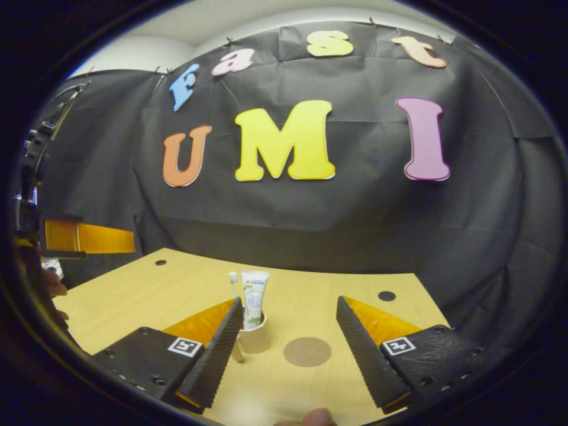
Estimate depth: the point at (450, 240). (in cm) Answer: 44.0 cm.
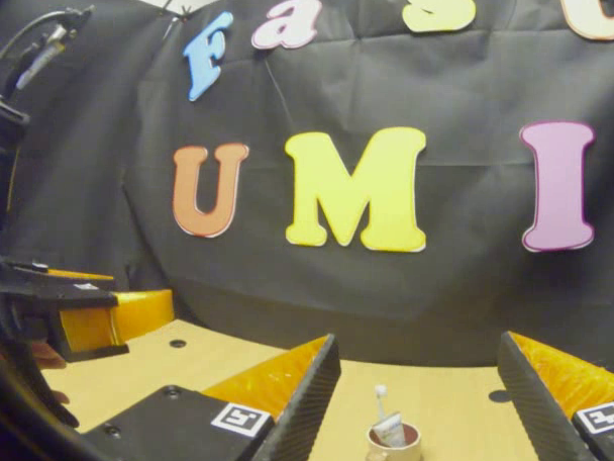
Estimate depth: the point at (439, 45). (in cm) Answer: 62.9 cm.
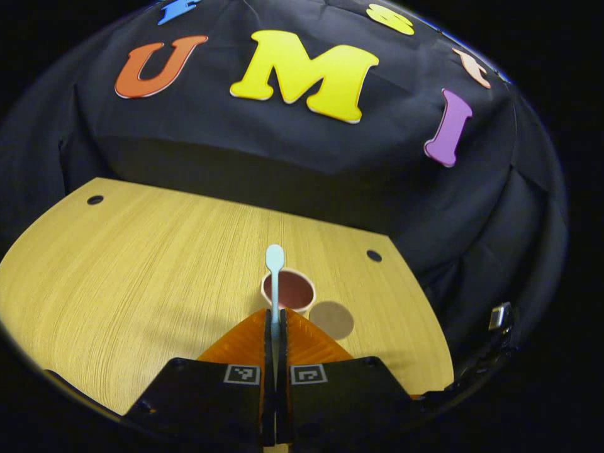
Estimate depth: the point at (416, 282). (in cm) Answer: 49.1 cm.
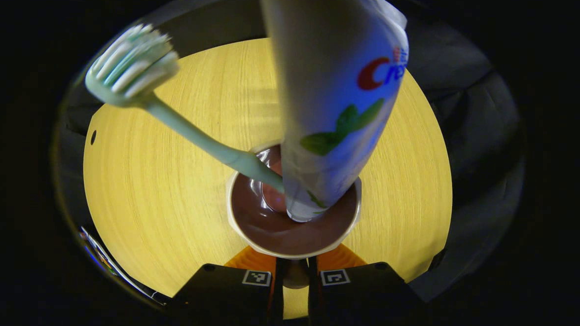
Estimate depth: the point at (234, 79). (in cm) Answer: 20.8 cm.
